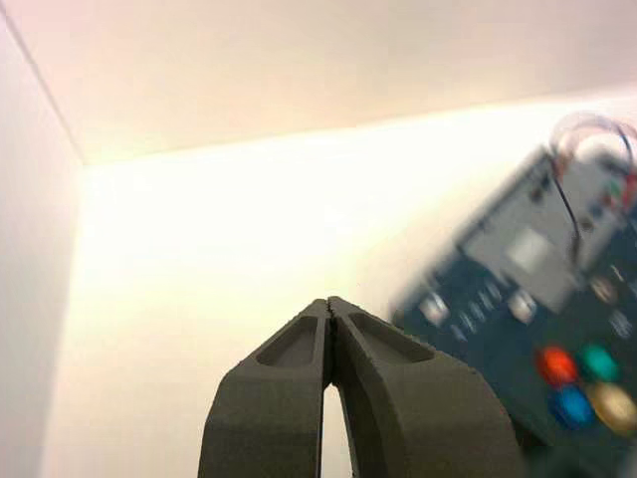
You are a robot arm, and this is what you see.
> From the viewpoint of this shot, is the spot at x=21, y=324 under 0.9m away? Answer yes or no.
Yes
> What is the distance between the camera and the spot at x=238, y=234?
Approx. 0.57m
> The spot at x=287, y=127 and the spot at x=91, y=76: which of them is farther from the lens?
The spot at x=287, y=127
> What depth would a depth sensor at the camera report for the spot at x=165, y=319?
Approx. 0.49m
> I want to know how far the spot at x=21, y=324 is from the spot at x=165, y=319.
Approx. 0.14m
